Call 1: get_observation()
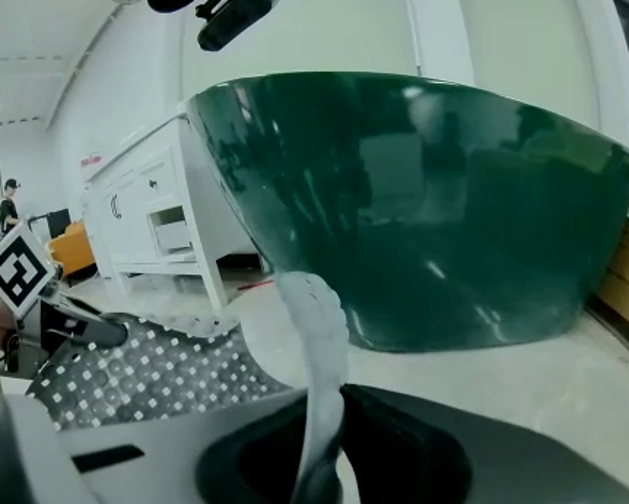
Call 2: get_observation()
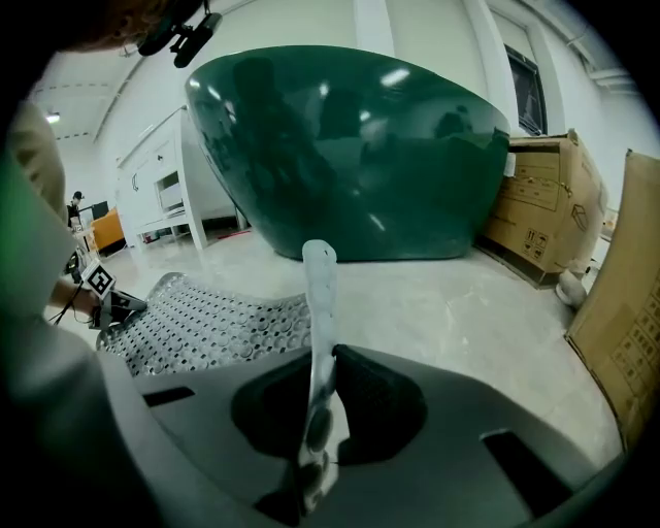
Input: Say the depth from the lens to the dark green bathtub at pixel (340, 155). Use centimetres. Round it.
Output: 28
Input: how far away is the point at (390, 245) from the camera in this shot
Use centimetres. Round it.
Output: 45
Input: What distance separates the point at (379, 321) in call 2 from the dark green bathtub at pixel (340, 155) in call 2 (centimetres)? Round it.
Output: 35
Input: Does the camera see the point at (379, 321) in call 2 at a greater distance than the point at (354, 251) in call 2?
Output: no
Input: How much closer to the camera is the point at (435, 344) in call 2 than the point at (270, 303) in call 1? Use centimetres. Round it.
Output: 65
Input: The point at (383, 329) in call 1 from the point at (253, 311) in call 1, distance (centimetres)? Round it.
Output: 54
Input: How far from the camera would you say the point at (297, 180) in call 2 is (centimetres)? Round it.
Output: 33
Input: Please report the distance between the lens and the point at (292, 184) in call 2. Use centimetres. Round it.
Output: 34
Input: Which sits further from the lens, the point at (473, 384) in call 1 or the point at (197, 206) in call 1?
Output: point at (197, 206) in call 1
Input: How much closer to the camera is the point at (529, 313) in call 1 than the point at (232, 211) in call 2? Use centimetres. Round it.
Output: 66
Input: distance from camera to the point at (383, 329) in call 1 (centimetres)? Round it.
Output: 46
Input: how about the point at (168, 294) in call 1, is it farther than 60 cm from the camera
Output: yes
